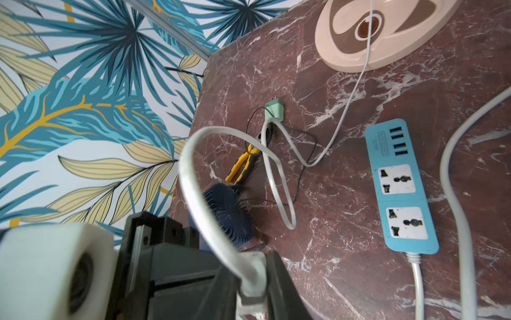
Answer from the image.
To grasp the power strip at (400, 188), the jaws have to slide right.
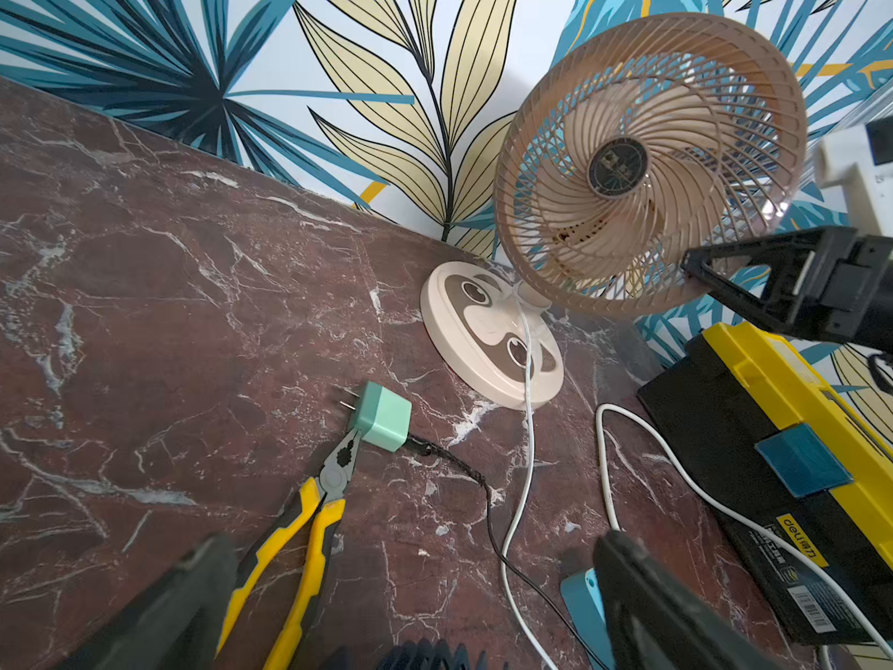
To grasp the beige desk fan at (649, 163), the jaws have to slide right.
